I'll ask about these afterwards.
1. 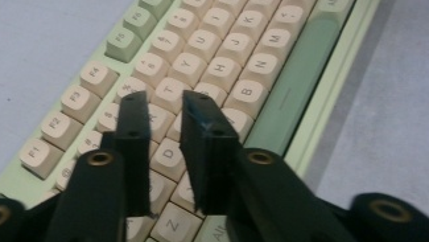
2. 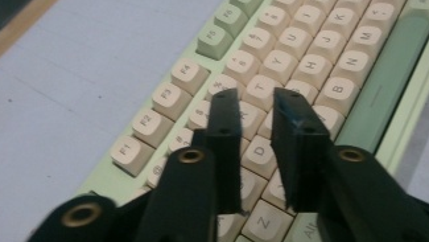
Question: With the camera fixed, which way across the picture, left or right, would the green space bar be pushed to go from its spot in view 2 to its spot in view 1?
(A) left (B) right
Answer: A

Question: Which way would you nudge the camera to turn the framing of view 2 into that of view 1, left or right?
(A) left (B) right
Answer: B

